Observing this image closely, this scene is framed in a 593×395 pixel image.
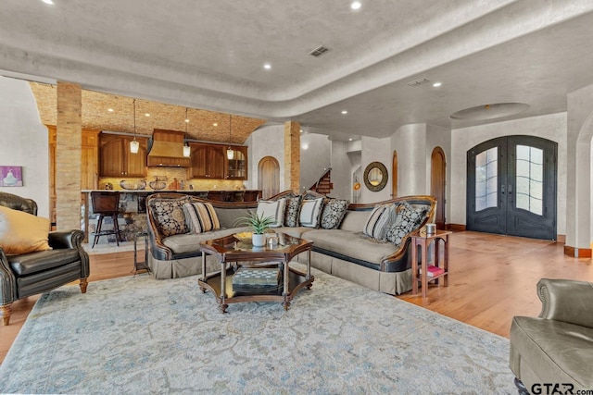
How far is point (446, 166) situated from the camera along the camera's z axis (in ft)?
25.0

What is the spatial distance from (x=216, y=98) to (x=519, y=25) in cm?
465

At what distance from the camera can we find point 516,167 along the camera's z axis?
261 inches

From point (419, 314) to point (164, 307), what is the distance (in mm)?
2207

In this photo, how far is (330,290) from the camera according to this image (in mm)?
2965

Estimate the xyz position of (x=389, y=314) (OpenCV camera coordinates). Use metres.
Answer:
(0.78, 0.98, 2.41)

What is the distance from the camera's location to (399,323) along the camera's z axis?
7.38 feet

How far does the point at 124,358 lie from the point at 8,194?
2444 mm

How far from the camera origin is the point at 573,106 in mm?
4691

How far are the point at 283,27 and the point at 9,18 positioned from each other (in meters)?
3.18

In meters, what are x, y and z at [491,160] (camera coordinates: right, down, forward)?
(4.78, -0.91, 7.05)

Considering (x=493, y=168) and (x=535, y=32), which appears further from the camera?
(x=493, y=168)

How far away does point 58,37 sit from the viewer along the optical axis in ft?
12.3

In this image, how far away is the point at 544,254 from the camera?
15.8 ft

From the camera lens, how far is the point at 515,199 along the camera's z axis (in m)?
6.64

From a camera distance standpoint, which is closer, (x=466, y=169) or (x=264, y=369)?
(x=264, y=369)

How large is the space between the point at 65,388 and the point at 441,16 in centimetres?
449

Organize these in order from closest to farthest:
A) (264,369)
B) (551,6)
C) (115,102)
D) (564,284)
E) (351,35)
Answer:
1. (564,284)
2. (264,369)
3. (551,6)
4. (351,35)
5. (115,102)

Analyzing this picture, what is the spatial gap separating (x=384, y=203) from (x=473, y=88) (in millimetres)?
2515

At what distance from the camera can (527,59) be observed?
354cm

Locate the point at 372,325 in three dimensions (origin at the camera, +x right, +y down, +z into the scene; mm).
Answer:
(588, 984, 2213)

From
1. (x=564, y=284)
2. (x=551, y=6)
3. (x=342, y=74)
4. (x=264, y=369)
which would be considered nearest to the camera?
(x=564, y=284)

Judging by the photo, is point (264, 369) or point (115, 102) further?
point (115, 102)
